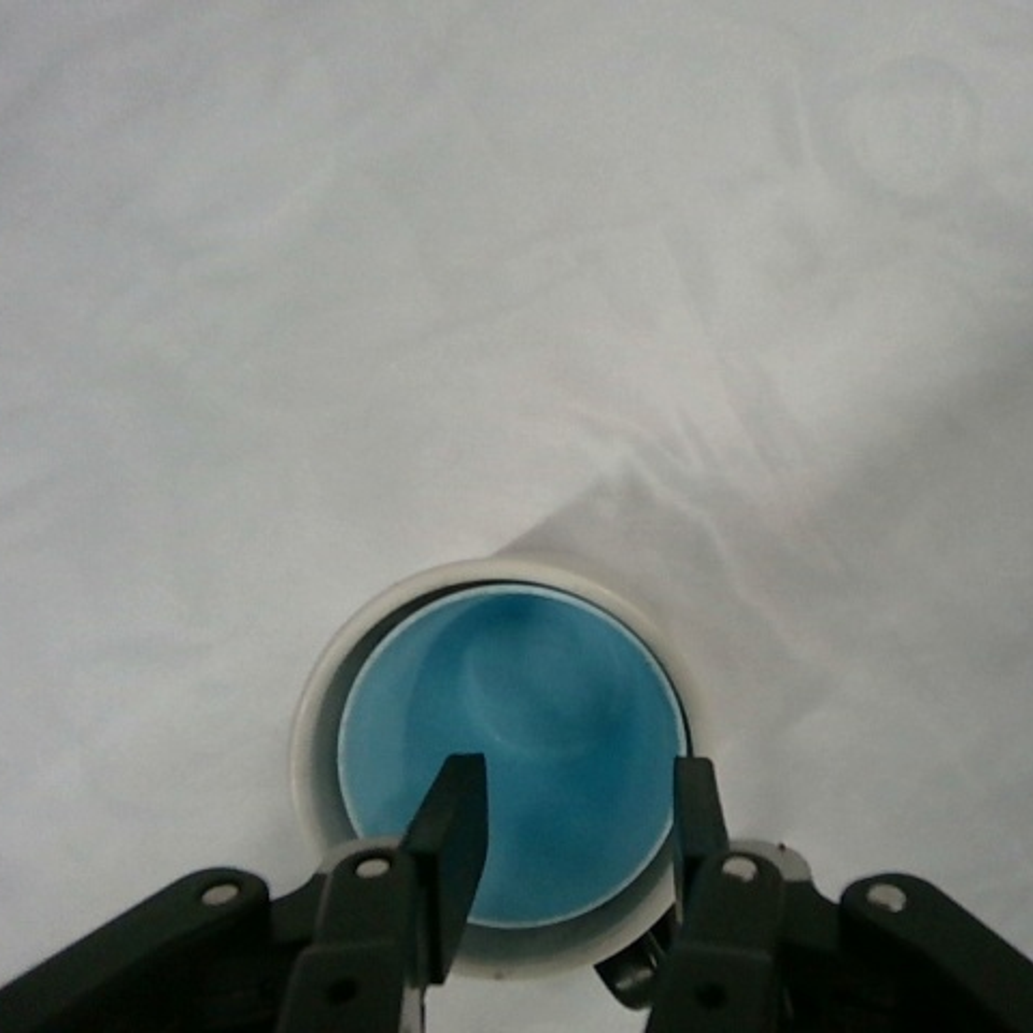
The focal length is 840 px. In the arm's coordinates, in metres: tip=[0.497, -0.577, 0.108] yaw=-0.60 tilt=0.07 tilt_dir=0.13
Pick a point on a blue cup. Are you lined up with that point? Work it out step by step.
Blue cup: pixel (515, 743)
Spot straight below the gripper: (579, 724)
Error right in the image ~ -0.020 m
Error up in the image ~ -0.005 m
Image right, in the arm's axes = (cos(yaw), sin(yaw)) = (cos(-0.60), sin(-0.60)) = (0.825, -0.565)
Image up, in the arm's axes = (-sin(yaw), cos(yaw)) = (0.565, 0.825)
Move = error right * image right + error up * image up = -0.020 * (0.825, -0.565) + (-0.005) * (0.565, 0.825) = (-0.019, 0.007) m
Goal = tip + move = (0.497, -0.577) + (-0.019, 0.007) = (0.478, -0.570) m
Distance to move = sqrt((-0.019)**2 + 0.007**2) = 0.02025 m
Lined up (within 0.02 m)? 0.02025 >= 0.02, so no
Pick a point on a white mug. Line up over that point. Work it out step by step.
White mug: pixel (321, 711)
Spot straight below the gripper: (579, 724)
Error right in the image ~ -0.055 m
Error up in the image ~ 0.023 m
Image right, in the arm's axes = (cos(yaw), sin(yaw)) = (cos(-0.60), sin(-0.60)) = (0.825, -0.565)
Image up, in the arm's axes = (-sin(yaw), cos(yaw)) = (0.565, 0.825)
Move = error right * image right + error up * image up = -0.055 * (0.825, -0.565) + 0.023 * (0.565, 0.825) = (-0.032, 0.050) m
Goal = tip + move = (0.497, -0.577) + (-0.032, 0.050) = (0.465, -0.527) m
Distance to move = sqrt((-0.032)**2 + 0.050**2) = 0.059 m
Lined up to begin with (within 0.02 m)? 0.059 >= 0.02, so no
